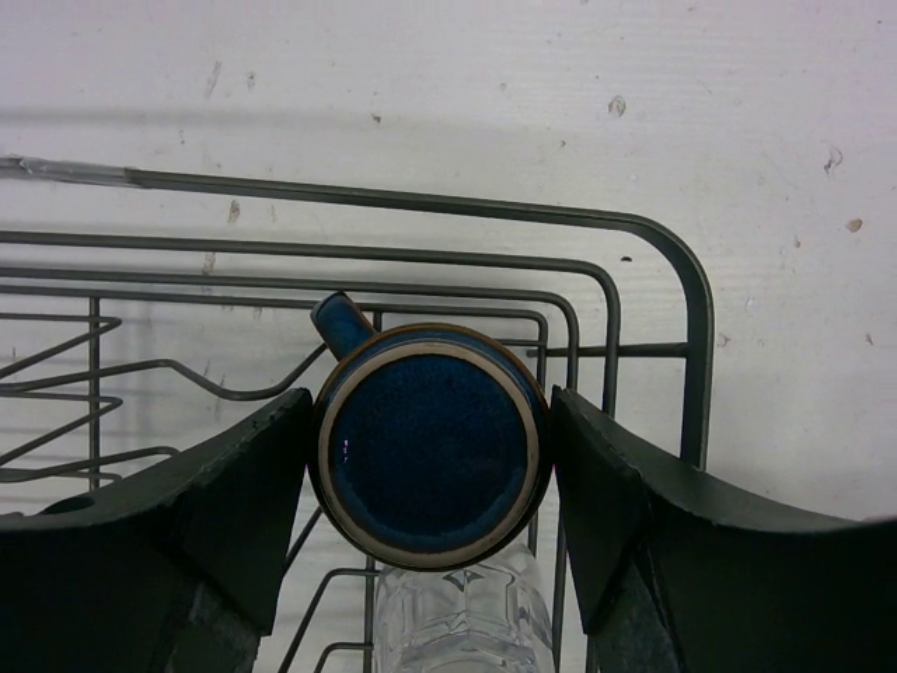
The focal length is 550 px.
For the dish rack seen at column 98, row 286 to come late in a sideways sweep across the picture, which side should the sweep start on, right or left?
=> Right
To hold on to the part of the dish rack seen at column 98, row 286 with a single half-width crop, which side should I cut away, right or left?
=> Right
